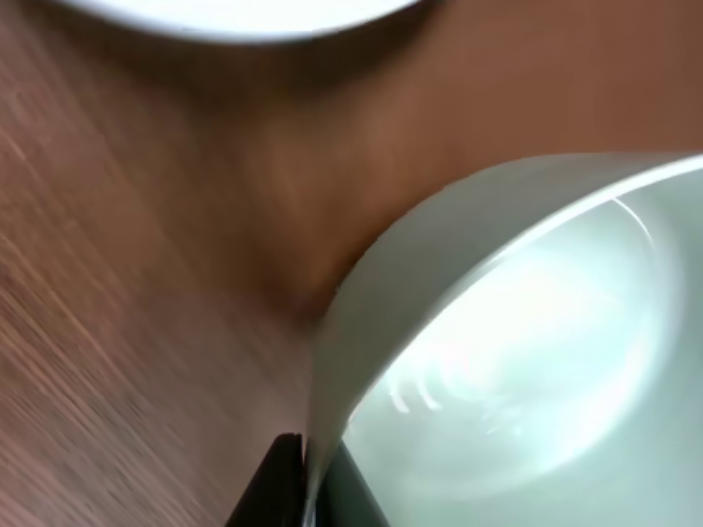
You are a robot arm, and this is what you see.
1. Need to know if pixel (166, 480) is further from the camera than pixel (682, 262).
Yes
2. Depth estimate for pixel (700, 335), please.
5.1 inches
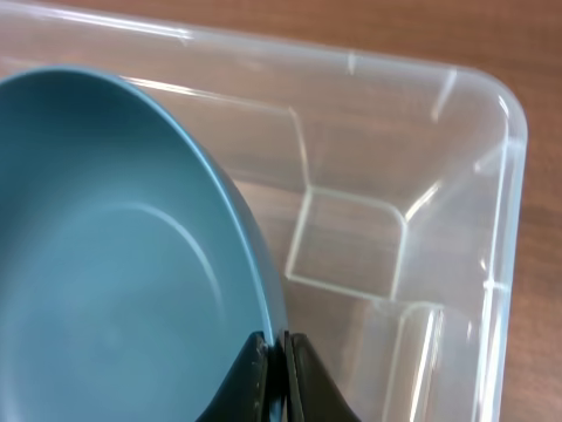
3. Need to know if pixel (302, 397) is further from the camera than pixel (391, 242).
No
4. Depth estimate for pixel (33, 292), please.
7.2 inches
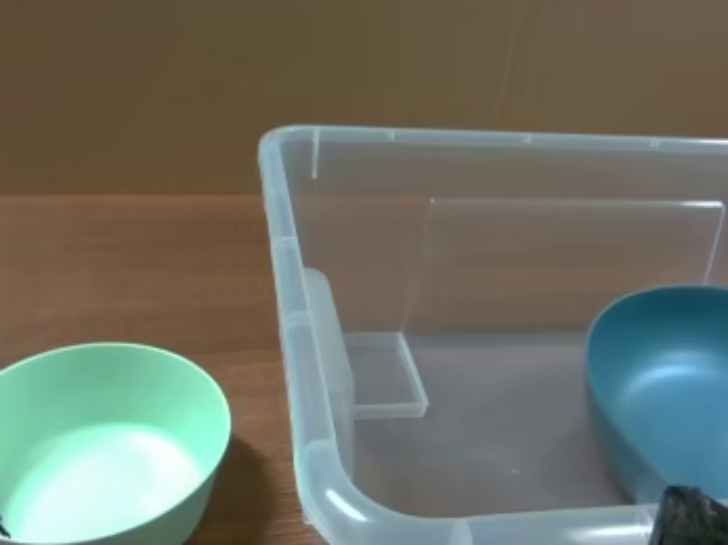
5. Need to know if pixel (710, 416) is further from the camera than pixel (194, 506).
Yes
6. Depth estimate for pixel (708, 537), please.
3.3 inches
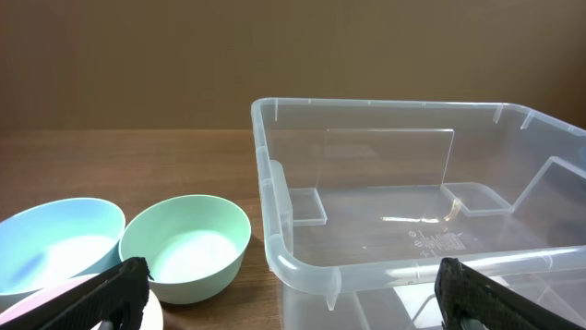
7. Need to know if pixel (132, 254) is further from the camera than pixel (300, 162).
No
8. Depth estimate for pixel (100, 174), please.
17.5 inches
